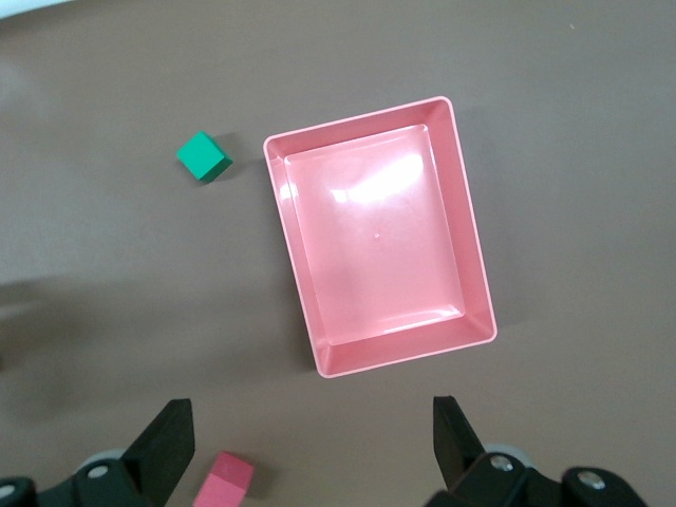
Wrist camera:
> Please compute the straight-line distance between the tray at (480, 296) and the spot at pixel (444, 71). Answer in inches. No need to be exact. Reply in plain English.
Measured in 3D, the distance from the tray at (480, 296) to the spot at pixel (444, 71) is 13 in.
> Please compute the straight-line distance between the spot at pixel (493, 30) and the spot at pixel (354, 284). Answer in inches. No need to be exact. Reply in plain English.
Measured in 3D, the distance from the spot at pixel (493, 30) to the spot at pixel (354, 284) is 16 in.
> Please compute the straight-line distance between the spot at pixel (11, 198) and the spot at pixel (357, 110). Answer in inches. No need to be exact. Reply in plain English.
Measured in 3D, the distance from the spot at pixel (11, 198) to the spot at pixel (357, 110) is 21 in.
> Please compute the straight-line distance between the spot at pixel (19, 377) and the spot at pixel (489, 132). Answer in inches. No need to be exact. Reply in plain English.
Measured in 3D, the distance from the spot at pixel (19, 377) to the spot at pixel (489, 132) is 32 in.
